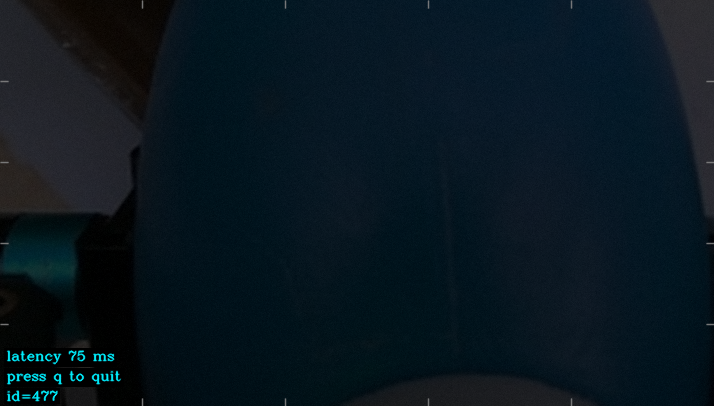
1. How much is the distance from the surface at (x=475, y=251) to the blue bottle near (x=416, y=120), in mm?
~14mm
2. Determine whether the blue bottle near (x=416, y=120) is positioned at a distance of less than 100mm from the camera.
Yes
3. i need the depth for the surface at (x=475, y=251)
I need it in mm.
~64mm
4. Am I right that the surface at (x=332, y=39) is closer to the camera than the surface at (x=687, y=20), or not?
Yes
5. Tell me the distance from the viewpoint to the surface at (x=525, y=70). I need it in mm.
~68mm
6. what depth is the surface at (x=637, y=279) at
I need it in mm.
~68mm
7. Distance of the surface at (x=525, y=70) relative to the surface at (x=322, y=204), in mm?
~25mm
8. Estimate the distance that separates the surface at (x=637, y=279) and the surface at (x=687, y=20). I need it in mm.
~295mm
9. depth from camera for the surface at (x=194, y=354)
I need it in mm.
~68mm
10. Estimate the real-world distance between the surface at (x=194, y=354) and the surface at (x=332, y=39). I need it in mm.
~35mm
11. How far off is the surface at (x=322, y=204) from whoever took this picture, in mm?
~65mm
